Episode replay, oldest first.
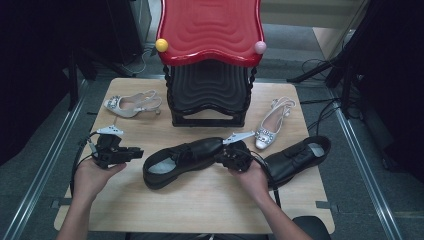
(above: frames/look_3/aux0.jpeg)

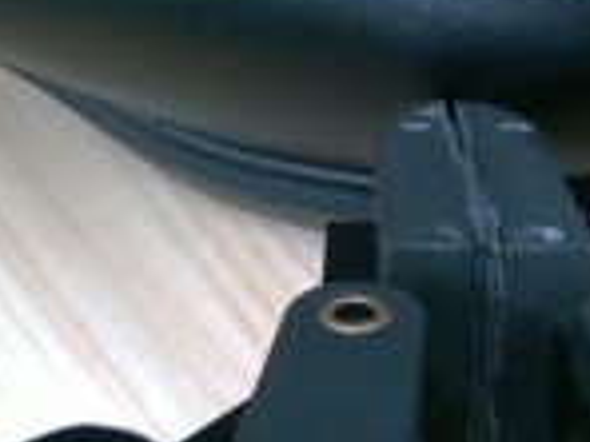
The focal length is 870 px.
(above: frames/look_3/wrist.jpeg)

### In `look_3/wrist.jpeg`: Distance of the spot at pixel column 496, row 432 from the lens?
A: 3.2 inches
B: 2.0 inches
A

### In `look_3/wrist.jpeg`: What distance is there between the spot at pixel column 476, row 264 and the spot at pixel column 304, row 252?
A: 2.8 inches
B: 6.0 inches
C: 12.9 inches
A

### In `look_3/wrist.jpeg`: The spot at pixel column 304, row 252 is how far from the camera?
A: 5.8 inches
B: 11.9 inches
A

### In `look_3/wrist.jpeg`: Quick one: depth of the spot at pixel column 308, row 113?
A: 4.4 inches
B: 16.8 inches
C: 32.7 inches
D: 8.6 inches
A

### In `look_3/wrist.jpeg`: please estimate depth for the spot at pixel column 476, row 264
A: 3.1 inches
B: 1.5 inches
A

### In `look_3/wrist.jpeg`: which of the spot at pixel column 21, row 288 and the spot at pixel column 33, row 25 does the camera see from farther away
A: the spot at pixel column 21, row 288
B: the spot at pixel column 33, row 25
A

